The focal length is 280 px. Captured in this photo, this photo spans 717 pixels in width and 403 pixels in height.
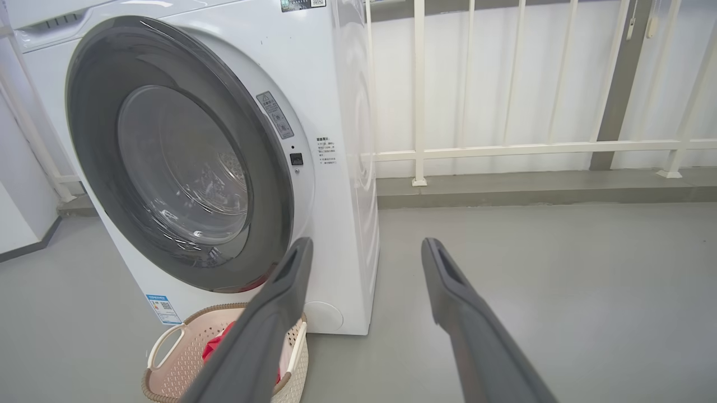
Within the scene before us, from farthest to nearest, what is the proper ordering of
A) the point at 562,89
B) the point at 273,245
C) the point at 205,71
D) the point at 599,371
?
the point at 562,89
the point at 599,371
the point at 273,245
the point at 205,71

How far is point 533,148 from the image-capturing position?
1.284 m

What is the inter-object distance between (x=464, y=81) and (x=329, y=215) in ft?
3.655

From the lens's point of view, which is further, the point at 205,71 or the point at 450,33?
the point at 450,33

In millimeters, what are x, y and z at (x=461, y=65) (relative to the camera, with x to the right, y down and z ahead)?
(474, -717, 1235)

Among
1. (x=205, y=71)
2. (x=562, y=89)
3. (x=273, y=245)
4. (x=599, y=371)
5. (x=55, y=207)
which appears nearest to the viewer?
(x=205, y=71)

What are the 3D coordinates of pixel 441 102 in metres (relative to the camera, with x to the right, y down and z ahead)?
(0.408, -0.583, 1.318)

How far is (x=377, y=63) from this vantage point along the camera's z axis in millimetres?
1272

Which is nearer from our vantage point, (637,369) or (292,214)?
(292,214)

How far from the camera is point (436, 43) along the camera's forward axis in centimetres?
121.4

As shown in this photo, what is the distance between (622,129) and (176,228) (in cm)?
188.4

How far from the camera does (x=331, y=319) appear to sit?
67.2cm

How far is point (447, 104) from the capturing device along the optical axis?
1.318 meters

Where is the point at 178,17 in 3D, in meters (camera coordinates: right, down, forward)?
(-0.277, -0.322, 0.416)

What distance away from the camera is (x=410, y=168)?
147.9 centimetres

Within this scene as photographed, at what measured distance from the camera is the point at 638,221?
1041 millimetres

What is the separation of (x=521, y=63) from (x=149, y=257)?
1.527 meters

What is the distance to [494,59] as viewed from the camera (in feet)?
3.933

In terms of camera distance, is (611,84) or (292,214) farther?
(611,84)

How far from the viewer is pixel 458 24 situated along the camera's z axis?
1.168 m

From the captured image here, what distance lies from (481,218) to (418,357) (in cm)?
76.5

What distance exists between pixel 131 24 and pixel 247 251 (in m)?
0.381

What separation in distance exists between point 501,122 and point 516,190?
338 mm
